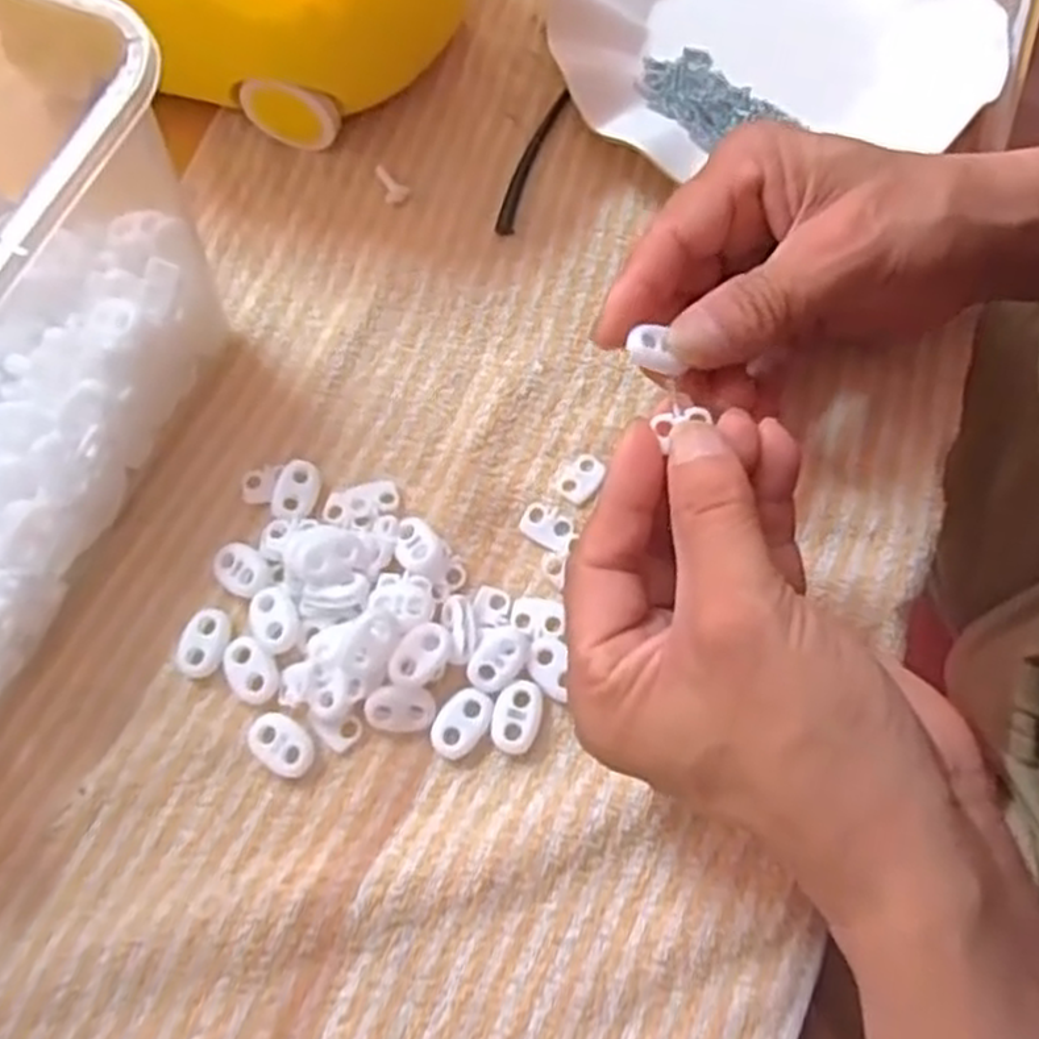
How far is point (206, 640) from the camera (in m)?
0.318
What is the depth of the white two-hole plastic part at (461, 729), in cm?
30.8
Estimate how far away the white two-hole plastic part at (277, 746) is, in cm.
30.7
